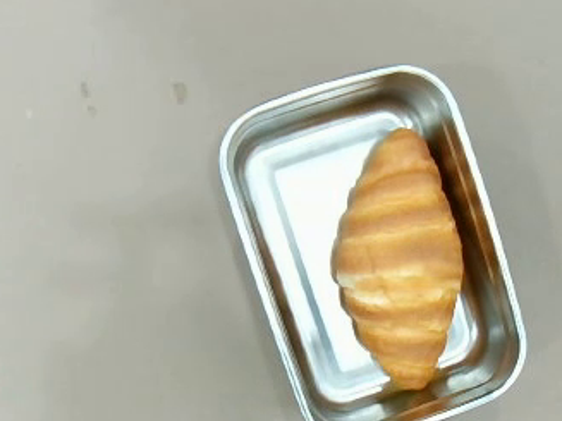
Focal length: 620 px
To get to the container at (294, 153) in this view, which way must the bread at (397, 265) slide, left or right?

left

I need the image direction: is the bread up or down from the container at (294, 153) in this shot?

down

Is the bread too wide to grasp if the fingers open to 10 cm? Write 1 for yes and 0 for no.

0

